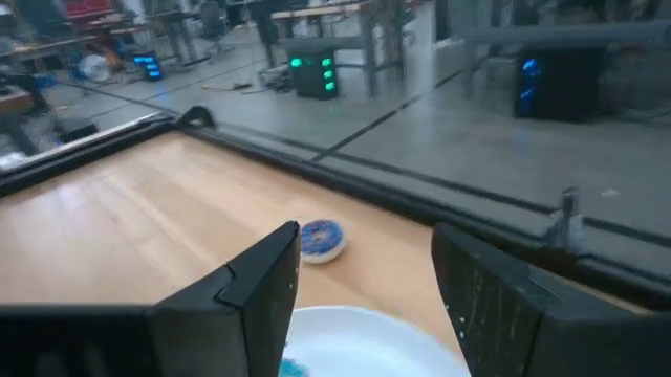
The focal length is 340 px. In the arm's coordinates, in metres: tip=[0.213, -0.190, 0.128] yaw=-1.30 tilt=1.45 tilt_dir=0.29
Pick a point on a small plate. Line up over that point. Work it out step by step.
Small plate: pixel (348, 340)
Where the gripper would land: below the image
Offset right in the image ~ -0.019 m
Offset up in the image ~ 0.058 m
Image right, in the arm's axes = (cos(yaw), sin(yaw)) = (cos(-1.30), sin(-1.30)) = (0.267, -0.964)
Image up, in the arm's axes = (-sin(yaw), cos(yaw)) = (0.964, 0.267)
Move = offset right * image right + offset up * image up = -0.019 * (0.267, -0.964) + 0.058 * (0.964, 0.267) = (0.051, 0.034) m
Goal = tip + move = (0.213, -0.190) + (0.051, 0.034) = (0.264, -0.156) m
Length of the move = sqrt(0.051**2 + 0.034**2) = 0.061 m
Lined up to begin with (within 0.02 m)? 0.061 >= 0.02, so no
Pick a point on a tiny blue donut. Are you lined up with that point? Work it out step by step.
Tiny blue donut: pixel (322, 236)
Where the gripper would land: below the image
Offset right in the image ~ -0.040 m
Offset up in the image ~ 0.168 m
Image right, in the arm's axes = (cos(yaw), sin(yaw)) = (cos(-1.30), sin(-1.30)) = (0.267, -0.964)
Image up, in the arm's axes = (-sin(yaw), cos(yaw)) = (0.964, 0.267)
Move = offset right * image right + offset up * image up = -0.040 * (0.267, -0.964) + 0.168 * (0.964, 0.267) = (0.151, 0.083) m
Goal = tip + move = (0.213, -0.190) + (0.151, 0.083) = (0.364, -0.107) m
Length of the move = sqrt(0.151**2 + 0.083**2) = 0.172 m
Lined up (within 0.02 m)? 0.172 >= 0.02, so no
